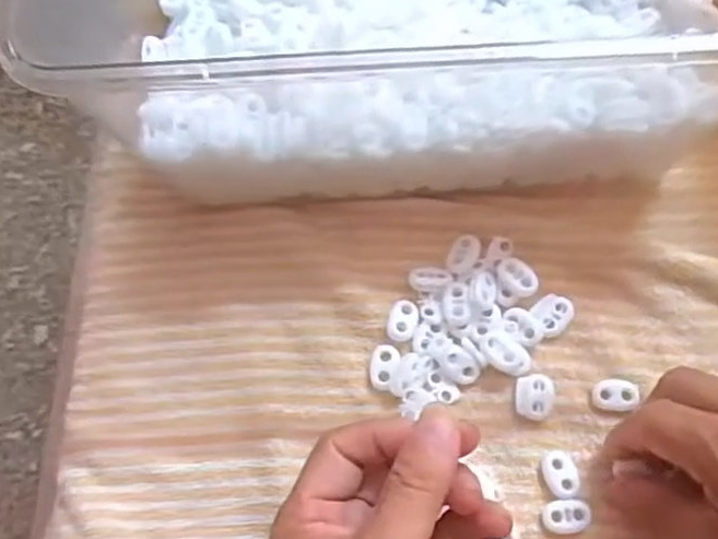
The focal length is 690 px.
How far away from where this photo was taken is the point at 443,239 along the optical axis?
1.158 ft

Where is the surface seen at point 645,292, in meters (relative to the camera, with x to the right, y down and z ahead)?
(0.146, 0.012, 0.340)

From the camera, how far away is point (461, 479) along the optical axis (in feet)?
0.84

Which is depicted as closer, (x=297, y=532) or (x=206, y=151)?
(x=297, y=532)

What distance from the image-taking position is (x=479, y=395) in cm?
33.4

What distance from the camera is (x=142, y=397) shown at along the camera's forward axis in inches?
13.72

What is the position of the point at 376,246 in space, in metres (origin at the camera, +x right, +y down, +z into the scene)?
(0.010, -0.011, 0.355)

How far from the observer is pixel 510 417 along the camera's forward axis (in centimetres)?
33.0

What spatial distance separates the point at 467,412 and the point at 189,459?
5.41 inches

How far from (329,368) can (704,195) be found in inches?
8.60

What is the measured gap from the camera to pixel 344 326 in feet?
1.15

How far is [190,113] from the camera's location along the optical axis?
316mm

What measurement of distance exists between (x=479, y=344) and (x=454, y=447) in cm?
9.3

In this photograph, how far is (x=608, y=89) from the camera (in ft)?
1.00

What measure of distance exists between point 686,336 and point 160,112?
0.28 meters

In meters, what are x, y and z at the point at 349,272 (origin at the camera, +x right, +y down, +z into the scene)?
(-0.004, 0.002, 0.356)

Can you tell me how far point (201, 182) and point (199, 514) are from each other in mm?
156

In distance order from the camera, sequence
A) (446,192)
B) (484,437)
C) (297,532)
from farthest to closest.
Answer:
(446,192)
(484,437)
(297,532)

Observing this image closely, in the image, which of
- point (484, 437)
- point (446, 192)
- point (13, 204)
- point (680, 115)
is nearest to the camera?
point (680, 115)

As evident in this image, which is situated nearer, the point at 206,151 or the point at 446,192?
the point at 206,151

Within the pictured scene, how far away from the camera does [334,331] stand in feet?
1.15

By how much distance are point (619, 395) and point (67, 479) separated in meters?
0.27
